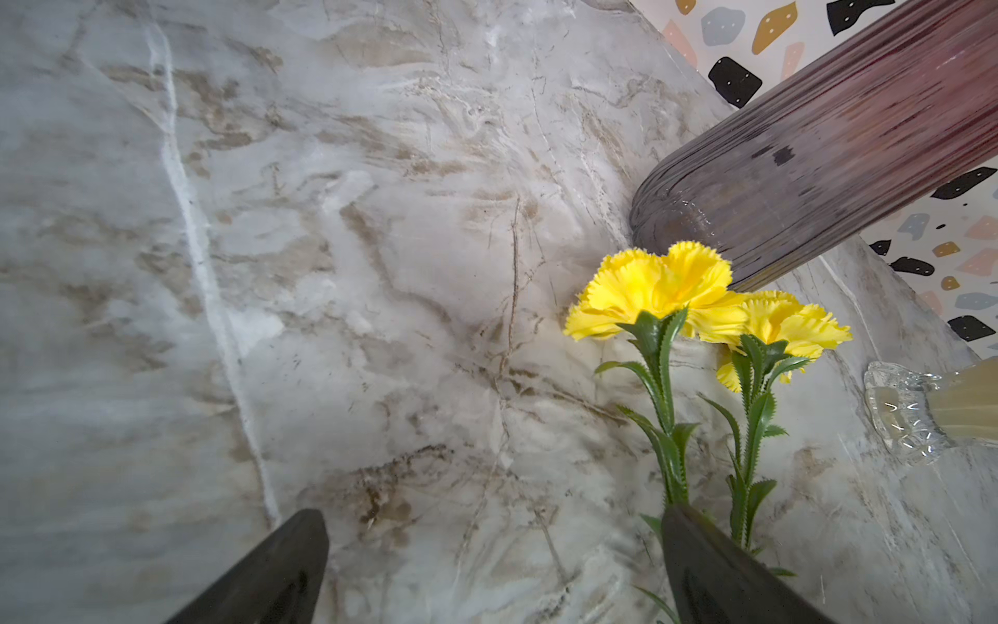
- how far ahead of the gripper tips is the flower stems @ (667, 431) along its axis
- The flower stems @ (667, 431) is 8 cm ahead.
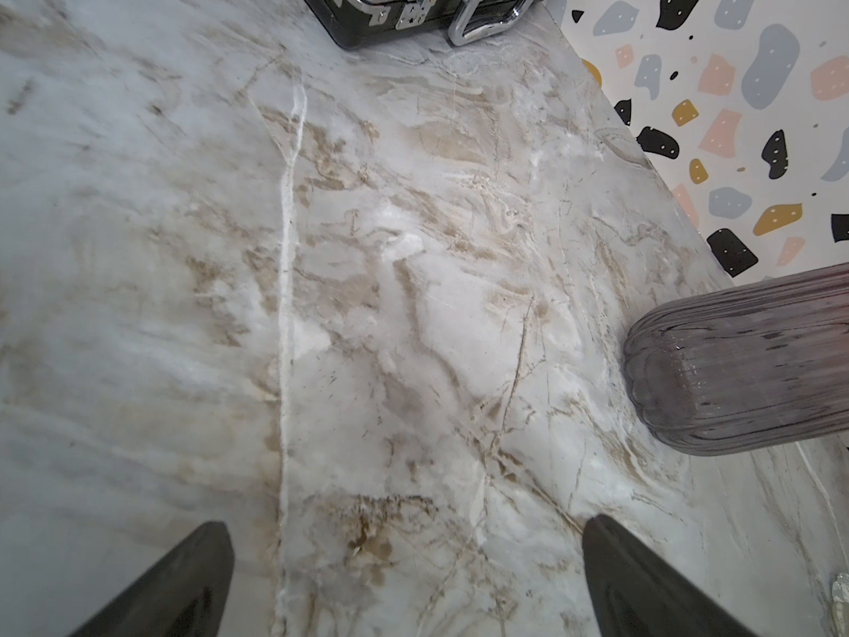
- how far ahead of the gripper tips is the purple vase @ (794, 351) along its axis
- The purple vase @ (794, 351) is 11 cm ahead.
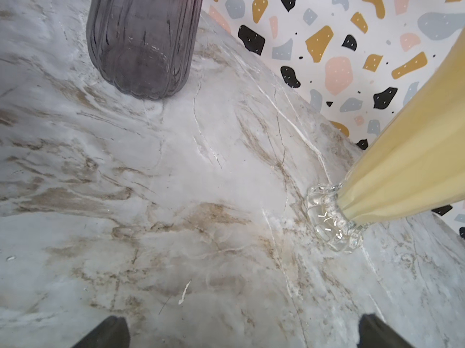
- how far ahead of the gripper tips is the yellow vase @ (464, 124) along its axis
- The yellow vase @ (464, 124) is 11 cm ahead.
